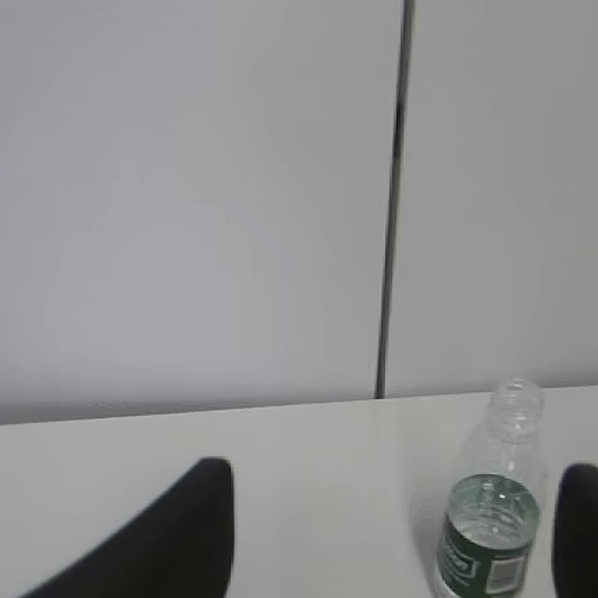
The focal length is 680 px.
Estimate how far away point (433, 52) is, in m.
0.49
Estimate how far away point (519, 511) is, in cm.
39.7
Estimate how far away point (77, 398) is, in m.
0.61
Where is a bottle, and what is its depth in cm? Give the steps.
Pixel: (495, 499)
Opposite edges: (450, 491), (538, 511)
Span in pixels = √((538 - 450)² + (511 - 491)²) = 90 px
True span ≈ 5.2 cm
Depth = focal length · true span / span in pixels = 680 · 5.2 / 90 = 39.3 cm
